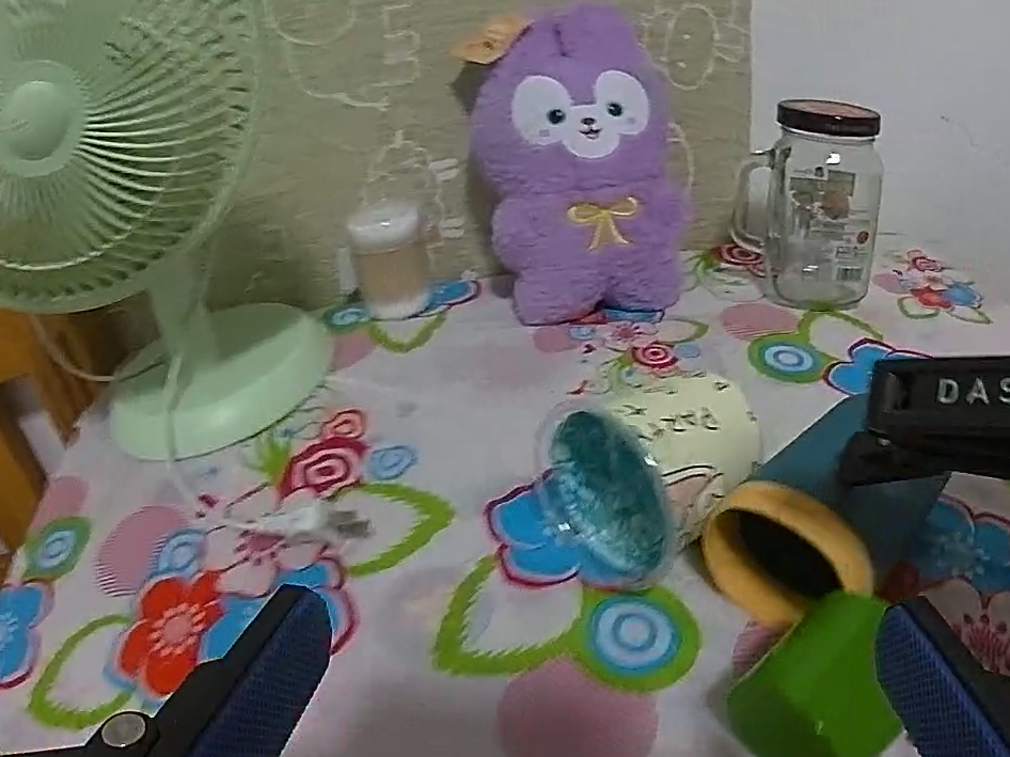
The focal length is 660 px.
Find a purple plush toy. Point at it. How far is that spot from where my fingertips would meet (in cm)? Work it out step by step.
Where the fingertips would meet: at (596, 574), depth ≈ 13.1 cm
Purple plush toy: at (571, 113), depth ≈ 39.4 cm
Forward = object depth − fingertip depth = 39.4 − 13.1 = 26.3 cm
Right of the fingertips ≈ -1.7 cm
Down from the fingertips ≈ -22.1 cm
Straight-line distance = √(forward² + right² + down²) = √(26.3² + (-1.7)² + (-22.1)²) = 34.4 cm
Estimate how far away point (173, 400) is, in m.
0.340
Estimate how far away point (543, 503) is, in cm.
29.7
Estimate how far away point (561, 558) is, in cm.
27.0
